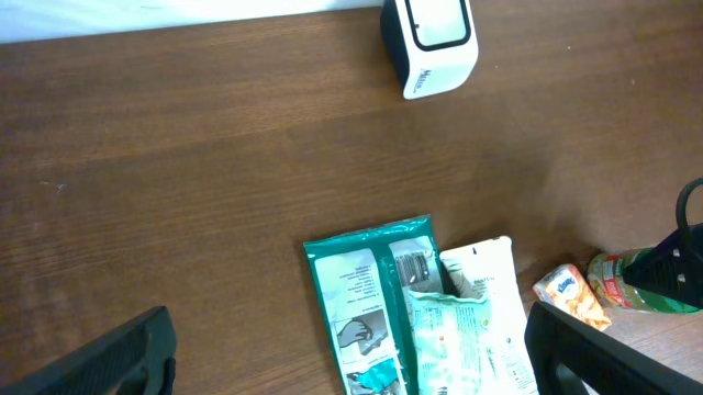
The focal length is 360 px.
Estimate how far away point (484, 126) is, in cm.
45.6
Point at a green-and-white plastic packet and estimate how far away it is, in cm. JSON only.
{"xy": [371, 263], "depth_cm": 36.4}
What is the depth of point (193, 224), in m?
0.360
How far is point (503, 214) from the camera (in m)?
0.429
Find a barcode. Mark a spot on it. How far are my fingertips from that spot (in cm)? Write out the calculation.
Where the fingertips would meet: pixel (349, 324), depth ≈ 9.5 cm
Barcode: pixel (413, 270), depth ≈ 37.5 cm
Forward = object depth - fingertip depth = 37.5 - 9.5 = 28.0 cm
Right of the fingertips ≈ 6.5 cm
Down from the fingertips ≈ 4.2 cm
Straight-line distance = √(forward² + right² + down²) = √(28.0² + 6.5² + 4.2²) = 29.0 cm
